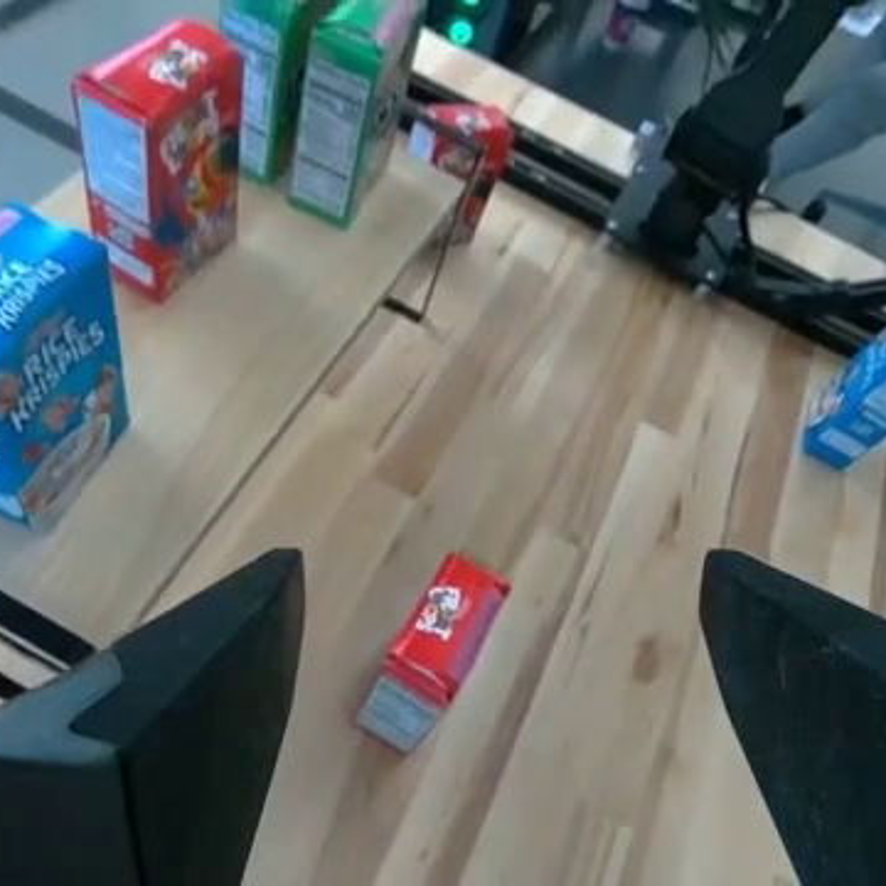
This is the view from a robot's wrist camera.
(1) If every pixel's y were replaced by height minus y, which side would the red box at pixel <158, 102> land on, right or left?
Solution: Left
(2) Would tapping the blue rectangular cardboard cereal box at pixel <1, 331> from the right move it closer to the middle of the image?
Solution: No
